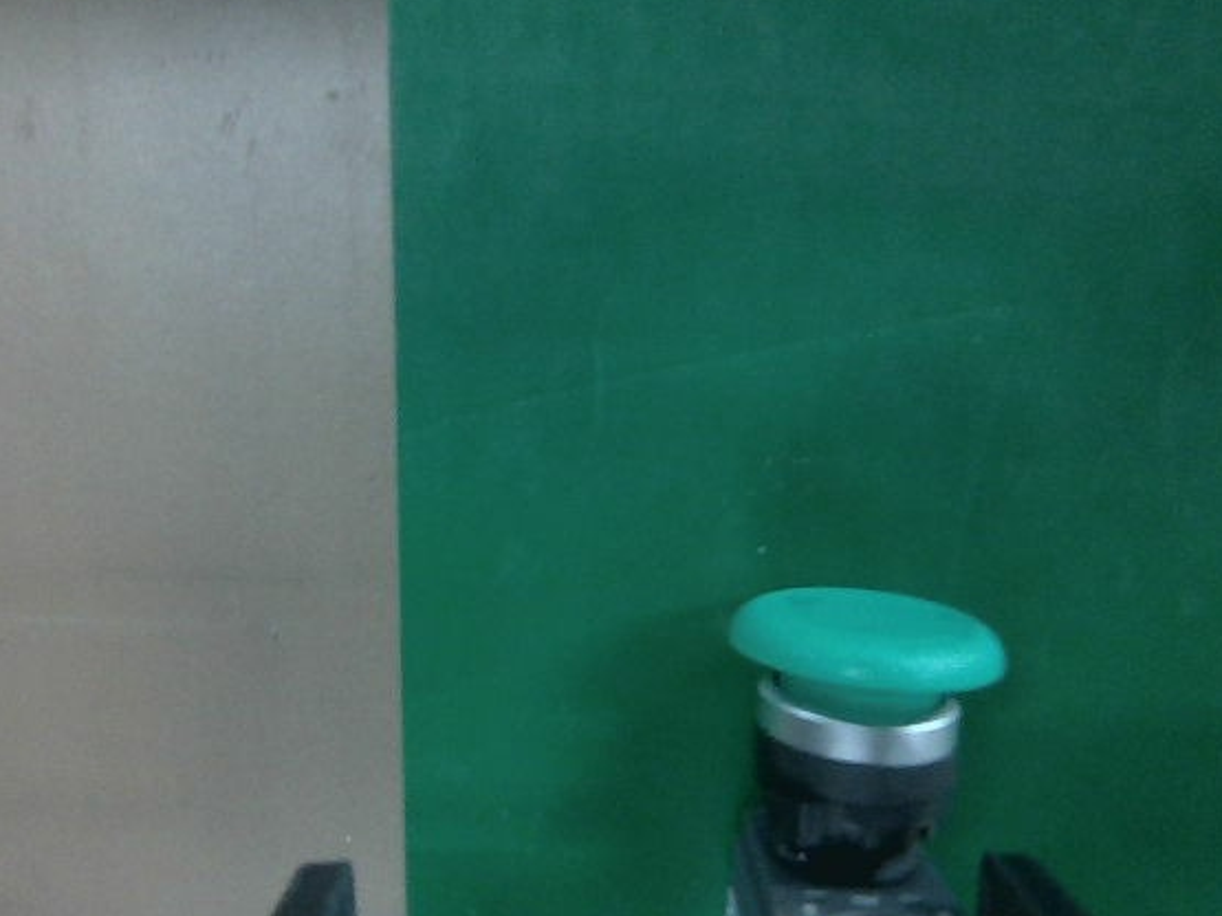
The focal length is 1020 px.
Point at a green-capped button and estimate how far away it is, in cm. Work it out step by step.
Position in the image: (873, 657)
Edges: (728, 637), (1001, 676)
Size in pixels = √((1001 − 728)² + (676 − 637)²) = 276 px
Physical size ≈ 4.0 cm
Distance = focal length × physical size ÷ size in pixels = 1020 × 4.0 ÷ 276 = 14.8 cm
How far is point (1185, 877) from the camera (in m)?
0.167
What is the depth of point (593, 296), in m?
0.155
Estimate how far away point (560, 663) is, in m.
0.164
